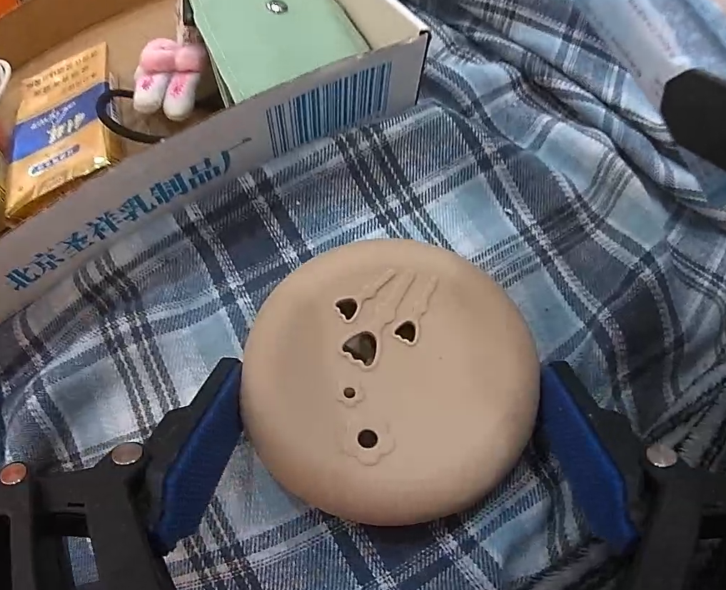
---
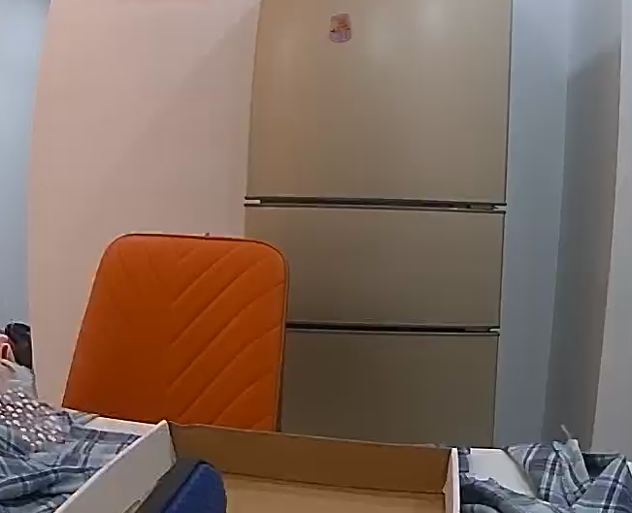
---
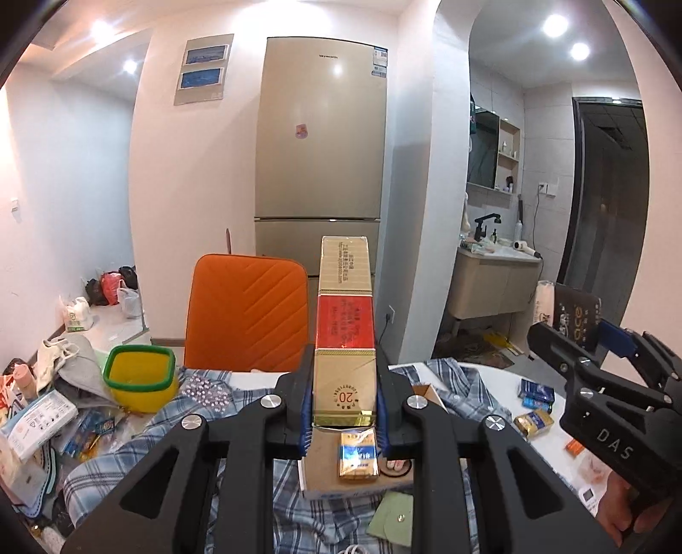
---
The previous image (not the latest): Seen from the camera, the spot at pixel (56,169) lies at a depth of 180.1 cm.
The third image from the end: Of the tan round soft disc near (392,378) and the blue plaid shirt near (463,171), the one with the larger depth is the blue plaid shirt.
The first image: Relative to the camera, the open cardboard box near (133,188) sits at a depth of 11.9 cm.
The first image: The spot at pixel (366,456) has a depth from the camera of 9.7 cm.
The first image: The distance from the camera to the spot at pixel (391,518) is 9.5 cm.
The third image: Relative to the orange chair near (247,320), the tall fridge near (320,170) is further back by 27.1 cm.
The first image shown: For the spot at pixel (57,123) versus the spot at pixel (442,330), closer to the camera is the spot at pixel (442,330).
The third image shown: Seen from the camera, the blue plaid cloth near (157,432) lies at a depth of 25.3 cm.
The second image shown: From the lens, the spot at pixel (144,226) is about 176.6 cm away.
